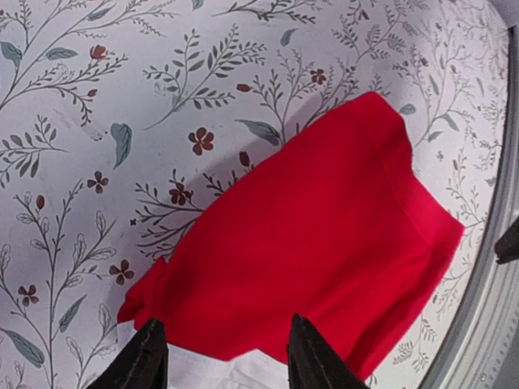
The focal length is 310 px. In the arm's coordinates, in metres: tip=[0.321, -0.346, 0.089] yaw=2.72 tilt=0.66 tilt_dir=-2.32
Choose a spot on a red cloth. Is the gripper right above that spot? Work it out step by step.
Red cloth: at (330, 235)
Going straight down, the gripper lands at: (199, 295)
Offset right in the picture ≈ 0.084 m
Offset up in the picture ≈ 0.029 m
Picture right, in the arm's axes = (cos(yaw), sin(yaw)) = (cos(2.72), sin(2.72)) = (-0.912, 0.409)
Picture up, in the arm's axes = (-sin(yaw), cos(yaw)) = (-0.409, -0.912)
Move = offset right × picture right + offset up × picture up = 0.084 × (-0.912, 0.409) + 0.029 × (-0.409, -0.912) = (-0.088, 0.008) m
Goal = tip + move = (0.321, -0.346) + (-0.088, 0.008) = (0.233, -0.338) m
Length of the move = √((-0.088)² + 0.008²) = 0.088 m
Lined up (within 0.02 m)? 0.088 ≥ 0.02, so no
